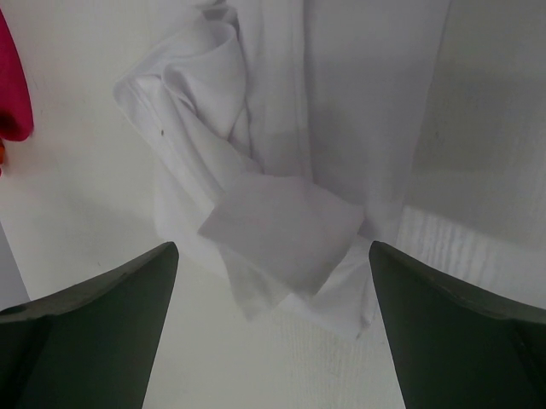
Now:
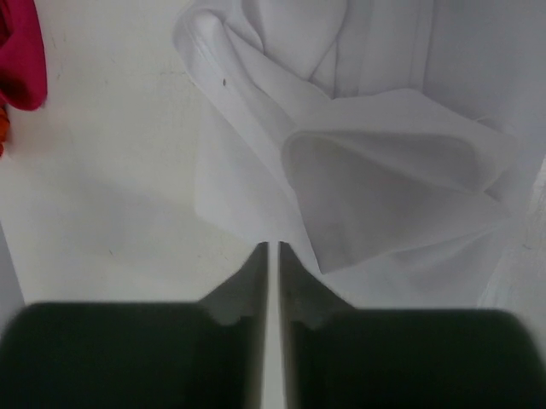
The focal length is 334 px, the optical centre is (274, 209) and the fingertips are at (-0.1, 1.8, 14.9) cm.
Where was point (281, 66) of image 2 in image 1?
[204, 127]
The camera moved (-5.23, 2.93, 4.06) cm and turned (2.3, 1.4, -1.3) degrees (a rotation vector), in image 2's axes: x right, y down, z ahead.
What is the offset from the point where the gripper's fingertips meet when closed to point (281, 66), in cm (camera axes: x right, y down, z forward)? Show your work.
Match in image 1: (204, 127)
Lens distortion: small
Without the rotation = (204, 127) rotated by (-2.3, -1.4, 1.3) degrees = (198, 139)
Shift in x = 198 - 281 = -83 px
Pixels from centre = 198 - 274 = -76 px
Depth = (focal length · move right - pixels from centre · move ahead) / shift = (334 · (-5.23) - (-76) · 4.06) / (-83) = (-1746.82 - (-308.56)) / (-83) = -1438.26 / (-83) = 17.3 cm
Right of the camera = (x - centre x) · depth / focal length = (281 - 274) · 17.3 / 334 = 0.4 cm
Down from the camera = (y - centre y) · depth / focal length = (66 - 209) · 17.3 / 334 = -7.4 cm
Offset = (right, down, depth) - fingertips = (0.4, -7.4, 17.3) - (-0.1, 1.8, 14.9) = (0.5, -9.2, 2.4) cm
Between the fingers? no
